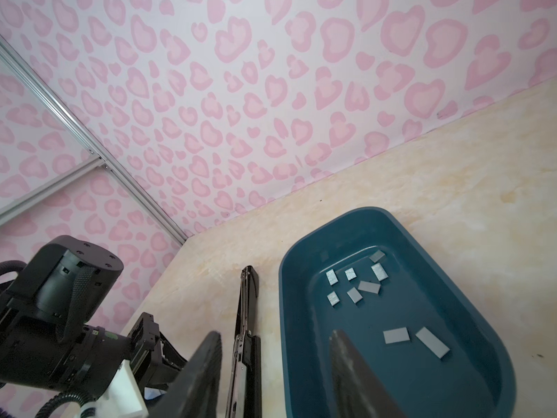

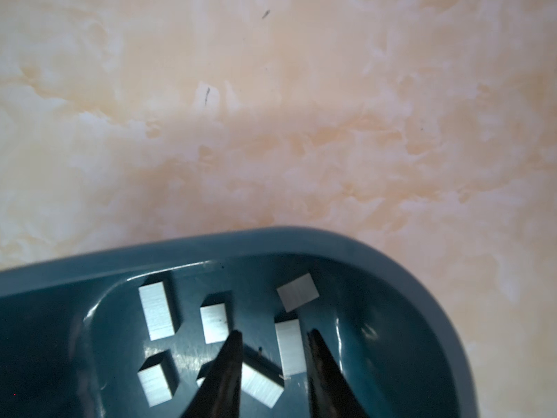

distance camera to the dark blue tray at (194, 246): 5.5cm.
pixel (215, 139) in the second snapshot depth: 11.9cm.
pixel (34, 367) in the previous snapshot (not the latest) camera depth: 20.8cm.
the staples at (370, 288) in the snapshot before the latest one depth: 29.9cm.
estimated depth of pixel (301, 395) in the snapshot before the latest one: 21.4cm.
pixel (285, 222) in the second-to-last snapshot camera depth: 56.3cm.
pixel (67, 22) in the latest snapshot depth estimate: 11.2cm.
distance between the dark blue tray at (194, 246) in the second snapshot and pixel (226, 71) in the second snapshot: 9.7cm.
